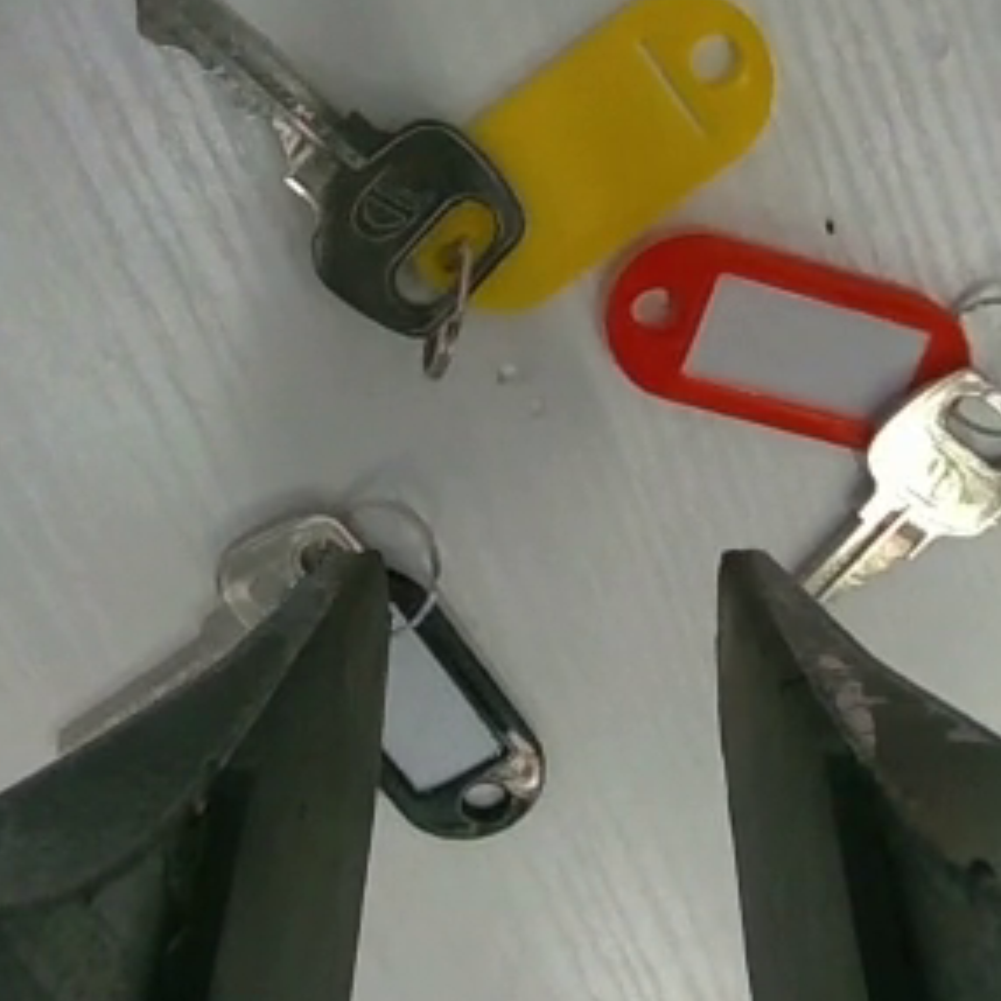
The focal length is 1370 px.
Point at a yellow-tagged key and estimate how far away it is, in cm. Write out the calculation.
Pixel: (582, 190)
Endpoints: (540, 64), (659, 220)
Apparent size = √((659 − 540)² + (220 − 64)²) = 196 px
Actual size ≈ 2.3 cm
Depth = focal length × actual size / apparent size = 1370 × 2.3 / 196 = 16.1 cm
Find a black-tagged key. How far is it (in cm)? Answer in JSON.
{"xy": [453, 722], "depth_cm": 18.8}
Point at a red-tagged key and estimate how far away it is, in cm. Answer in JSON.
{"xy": [792, 337], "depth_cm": 17.2}
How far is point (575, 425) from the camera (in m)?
0.18
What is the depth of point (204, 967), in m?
0.07
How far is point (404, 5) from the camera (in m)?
0.16
